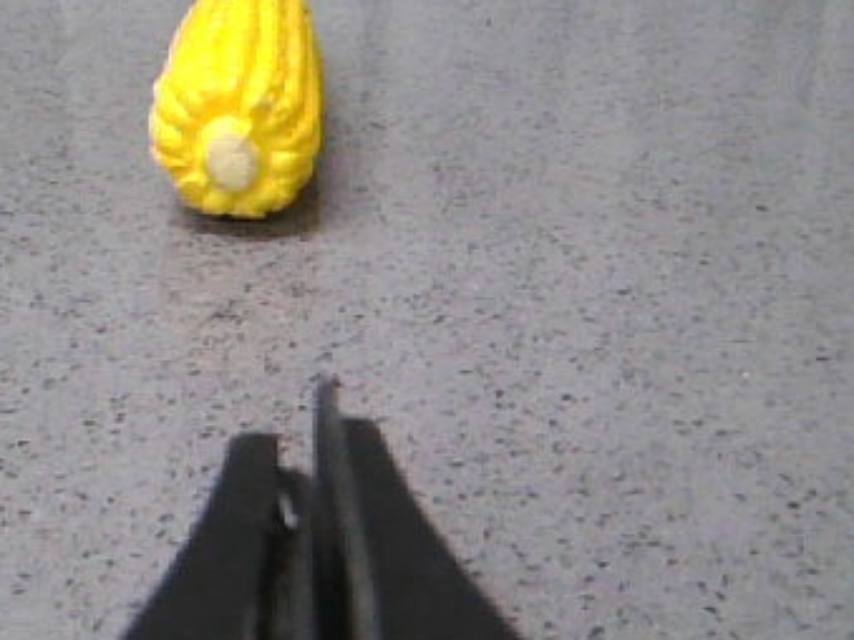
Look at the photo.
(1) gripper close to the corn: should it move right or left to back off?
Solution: Right.
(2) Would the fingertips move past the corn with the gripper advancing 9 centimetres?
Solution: Nope.
